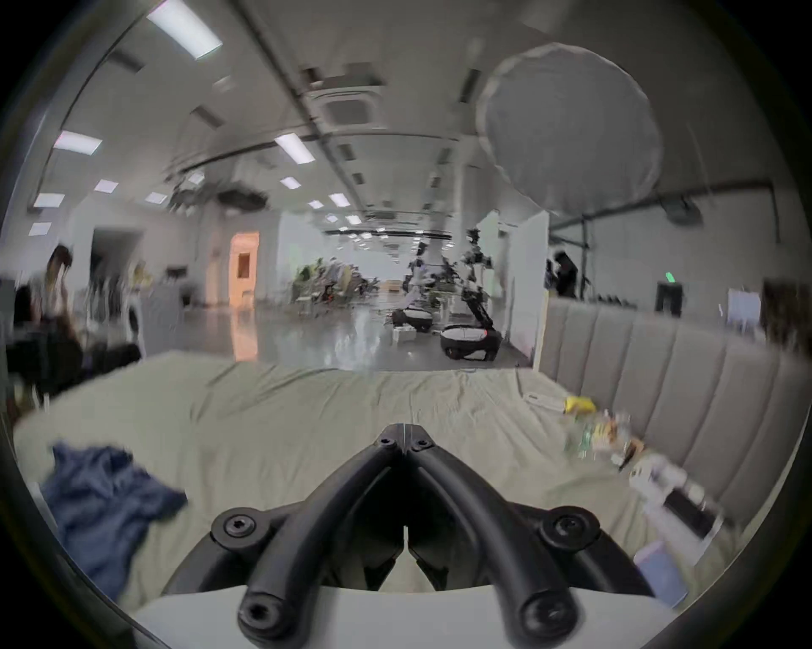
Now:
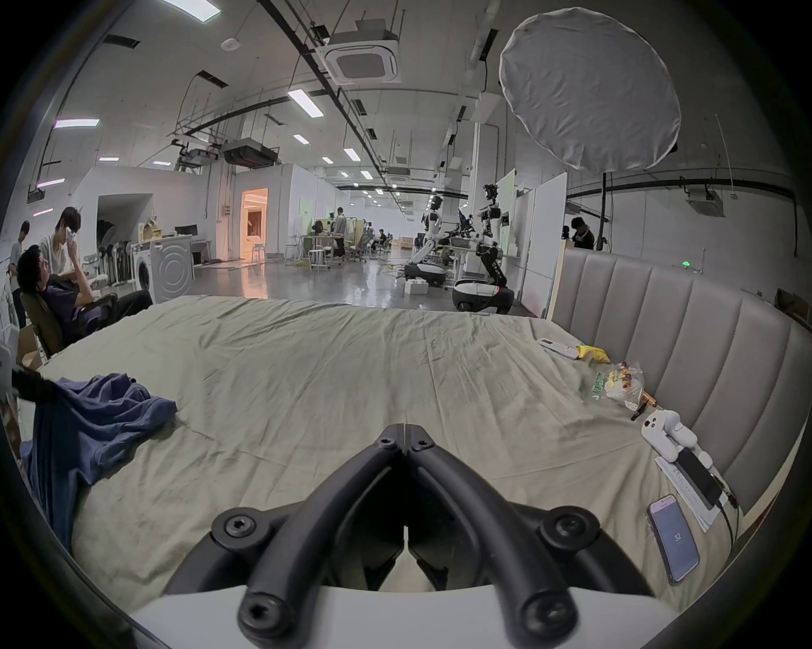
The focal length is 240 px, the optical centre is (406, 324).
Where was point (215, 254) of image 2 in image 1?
[204, 298]
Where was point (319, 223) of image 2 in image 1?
[307, 269]
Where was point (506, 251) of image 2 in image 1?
[491, 292]
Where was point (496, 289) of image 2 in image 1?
[483, 333]
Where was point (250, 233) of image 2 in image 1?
[240, 276]
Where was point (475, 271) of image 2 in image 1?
[463, 312]
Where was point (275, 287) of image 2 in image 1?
[264, 334]
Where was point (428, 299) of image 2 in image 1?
[416, 345]
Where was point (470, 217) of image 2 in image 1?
[454, 264]
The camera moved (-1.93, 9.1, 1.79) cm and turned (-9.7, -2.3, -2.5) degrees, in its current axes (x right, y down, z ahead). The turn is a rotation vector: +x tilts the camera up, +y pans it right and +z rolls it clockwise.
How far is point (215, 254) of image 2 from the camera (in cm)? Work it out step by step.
In image 1: (204, 298)
Lens distortion: too large to triangulate
Estimated depth ≈ 541.7 cm
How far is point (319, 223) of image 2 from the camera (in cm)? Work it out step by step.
In image 1: (307, 269)
Lens distortion: too large to triangulate
Estimated depth ≈ 549.7 cm
